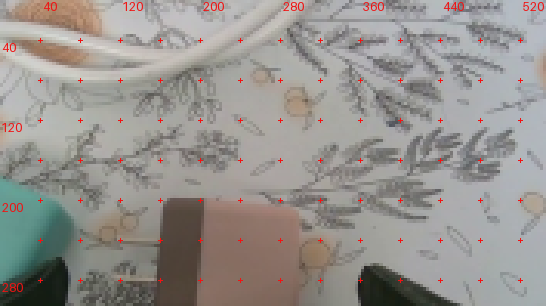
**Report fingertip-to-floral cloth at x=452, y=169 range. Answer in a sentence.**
I'd put it at 107 millimetres.

